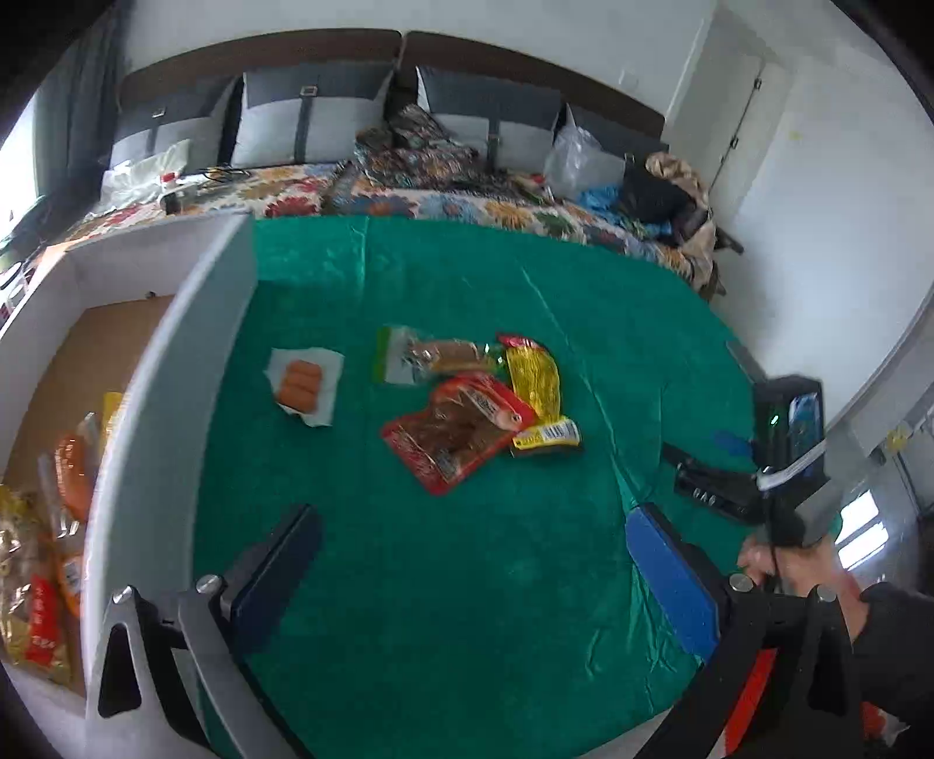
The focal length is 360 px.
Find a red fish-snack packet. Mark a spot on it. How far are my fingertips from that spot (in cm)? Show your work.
Where the fingertips would meet: pixel (470, 494), depth ≈ 13.1 cm
Red fish-snack packet: pixel (471, 417), depth ≈ 32.0 cm
Forward = object depth - fingertip depth = 32.0 - 13.1 = 18.9 cm
Right of the fingertips ≈ 0.1 cm
Down from the fingertips ≈ -2.0 cm
Distance = sqrt(forward^2 + right^2 + down^2) = sqrt(18.9^2 + 0.1^2 + (-2.0)^2) = 19.0 cm
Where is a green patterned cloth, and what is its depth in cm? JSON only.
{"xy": [488, 620], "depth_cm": 21.7}
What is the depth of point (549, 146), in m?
1.118
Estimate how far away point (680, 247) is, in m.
1.146
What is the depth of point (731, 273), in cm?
193.5
